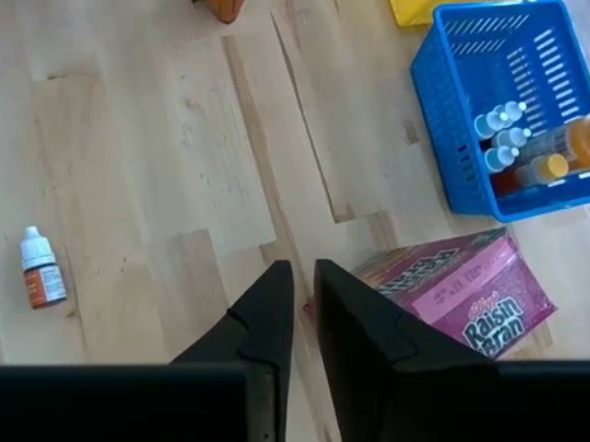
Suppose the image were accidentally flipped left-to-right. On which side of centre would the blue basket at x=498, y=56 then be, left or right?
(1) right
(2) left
2
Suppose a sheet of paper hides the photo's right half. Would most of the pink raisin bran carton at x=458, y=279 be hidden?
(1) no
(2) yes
2
